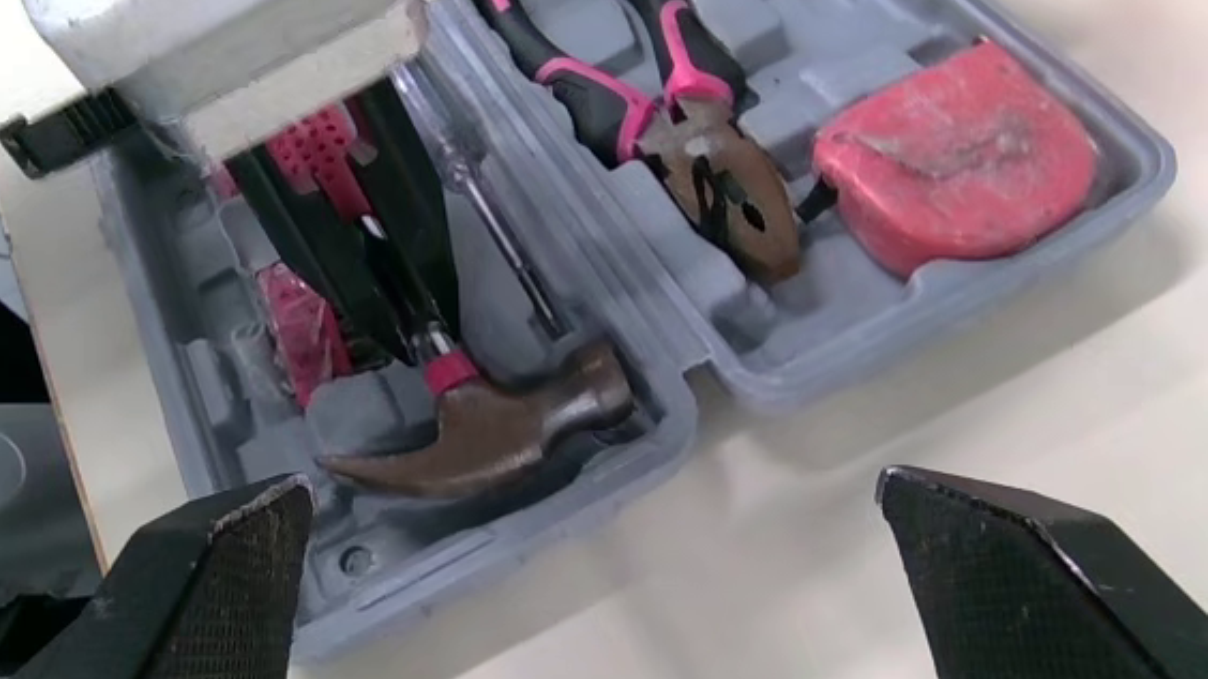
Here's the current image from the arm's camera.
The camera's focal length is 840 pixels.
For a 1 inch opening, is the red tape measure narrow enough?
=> No.
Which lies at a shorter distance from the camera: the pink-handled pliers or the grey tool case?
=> The grey tool case.
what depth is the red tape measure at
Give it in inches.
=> 8.1 inches.
